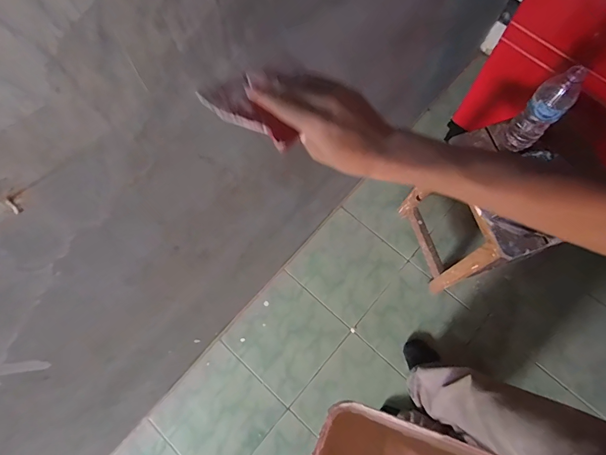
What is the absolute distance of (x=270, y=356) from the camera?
1.203 m

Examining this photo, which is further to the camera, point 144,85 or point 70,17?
point 144,85

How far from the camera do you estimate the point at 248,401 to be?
1162 millimetres

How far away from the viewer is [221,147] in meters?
0.510

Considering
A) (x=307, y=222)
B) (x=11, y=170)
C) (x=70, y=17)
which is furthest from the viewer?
(x=307, y=222)

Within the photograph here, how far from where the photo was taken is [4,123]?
0.270 meters

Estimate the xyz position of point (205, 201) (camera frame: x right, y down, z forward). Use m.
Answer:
(-0.147, -0.040, 0.580)

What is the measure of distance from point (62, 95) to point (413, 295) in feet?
3.742

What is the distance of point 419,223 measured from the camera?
3.813 feet

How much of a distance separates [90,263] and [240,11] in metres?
0.333

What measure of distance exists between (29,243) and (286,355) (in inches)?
37.19

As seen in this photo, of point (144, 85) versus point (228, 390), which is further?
point (228, 390)

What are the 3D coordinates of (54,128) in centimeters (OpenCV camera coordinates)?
(-19.4, -7.8, 30.1)

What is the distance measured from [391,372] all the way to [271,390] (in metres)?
0.366

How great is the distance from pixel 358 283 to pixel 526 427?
27.45 inches

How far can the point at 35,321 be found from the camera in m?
0.455

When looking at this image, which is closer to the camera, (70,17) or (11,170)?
(70,17)

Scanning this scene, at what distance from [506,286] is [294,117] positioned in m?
1.113

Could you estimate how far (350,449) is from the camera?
37.8 centimetres

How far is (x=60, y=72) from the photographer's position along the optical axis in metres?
0.275

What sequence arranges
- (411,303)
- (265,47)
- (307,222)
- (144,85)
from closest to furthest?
1. (144,85)
2. (265,47)
3. (307,222)
4. (411,303)

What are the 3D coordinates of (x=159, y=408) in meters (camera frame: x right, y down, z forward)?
(-0.425, 0.536, 1.172)

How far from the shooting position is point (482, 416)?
27.07 inches
